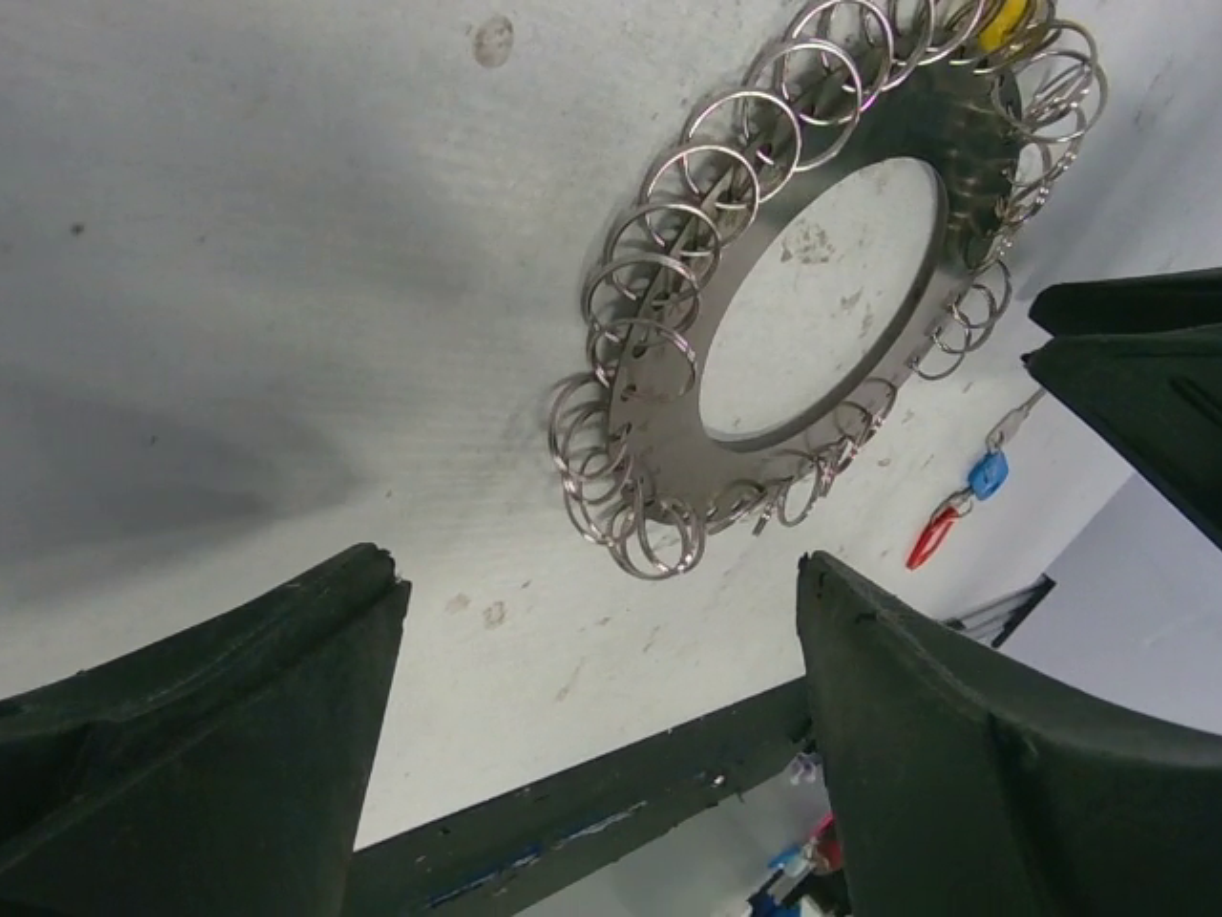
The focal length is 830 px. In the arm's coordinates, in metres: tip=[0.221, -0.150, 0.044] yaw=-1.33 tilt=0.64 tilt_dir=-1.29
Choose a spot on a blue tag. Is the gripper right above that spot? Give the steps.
Blue tag: pixel (988, 472)
Spot straight below the gripper: (482, 432)
Error right in the picture ~ 0.256 m
Error up in the picture ~ -0.187 m
Picture right, in the arm's axes = (cos(yaw), sin(yaw)) = (cos(-1.33), sin(-1.33)) = (0.238, -0.971)
Picture up, in the arm's axes = (-sin(yaw), cos(yaw)) = (0.971, 0.238)
Move = error right * picture right + error up * picture up = 0.256 * (0.238, -0.971) + (-0.187) * (0.971, 0.238) = (-0.121, -0.293) m
Target = tip + move = (0.221, -0.150) + (-0.121, -0.293) = (0.100, -0.443) m
Length of the move = sqrt((-0.121)**2 + (-0.293)**2) = 0.317 m
Lined up (within 0.02 m)? 0.317 >= 0.02, so no
